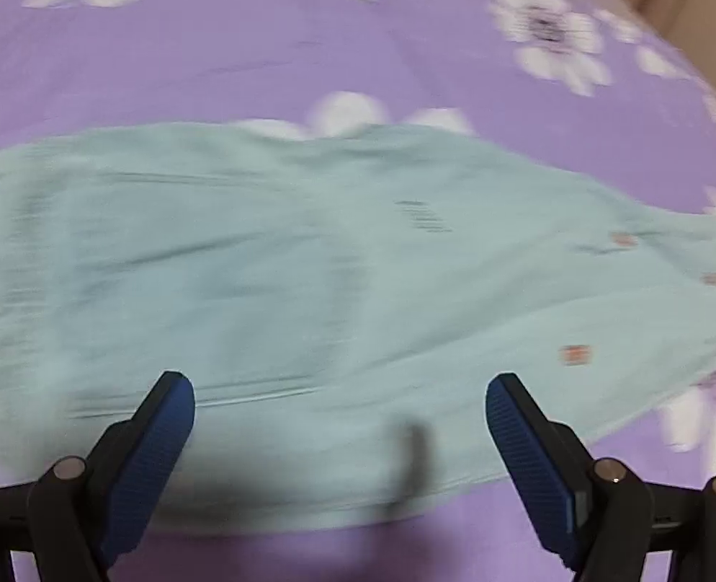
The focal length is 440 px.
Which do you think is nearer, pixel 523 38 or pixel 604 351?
pixel 604 351

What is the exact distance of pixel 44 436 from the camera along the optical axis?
116mm

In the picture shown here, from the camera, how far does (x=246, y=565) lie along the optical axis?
0.403 ft

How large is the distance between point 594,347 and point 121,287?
0.237 meters

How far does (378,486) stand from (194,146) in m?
0.160

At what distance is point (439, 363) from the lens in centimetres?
19.2

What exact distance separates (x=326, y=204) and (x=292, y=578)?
0.157 m

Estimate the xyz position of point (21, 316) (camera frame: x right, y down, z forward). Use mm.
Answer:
(-122, 11, 127)

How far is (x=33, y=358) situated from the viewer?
124 millimetres

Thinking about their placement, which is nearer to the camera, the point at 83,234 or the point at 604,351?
the point at 83,234

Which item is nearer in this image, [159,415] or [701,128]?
[159,415]

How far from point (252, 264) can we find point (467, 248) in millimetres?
123

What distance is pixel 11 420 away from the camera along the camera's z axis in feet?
0.375

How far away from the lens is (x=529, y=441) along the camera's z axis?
87 millimetres

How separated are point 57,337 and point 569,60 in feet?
2.118

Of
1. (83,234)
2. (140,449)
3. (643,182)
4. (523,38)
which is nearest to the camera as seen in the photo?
(140,449)

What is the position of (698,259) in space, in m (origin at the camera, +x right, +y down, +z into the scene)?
(0.336, -0.025, 0.339)

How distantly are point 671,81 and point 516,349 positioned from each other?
0.735 metres

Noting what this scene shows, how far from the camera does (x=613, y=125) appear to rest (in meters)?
0.448

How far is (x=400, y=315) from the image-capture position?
195mm

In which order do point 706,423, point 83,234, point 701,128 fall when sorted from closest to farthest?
point 83,234, point 706,423, point 701,128

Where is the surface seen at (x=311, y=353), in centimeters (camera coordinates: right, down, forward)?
(-1.7, 2.3, 15.9)

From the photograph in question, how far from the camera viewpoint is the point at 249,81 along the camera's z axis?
0.276 meters
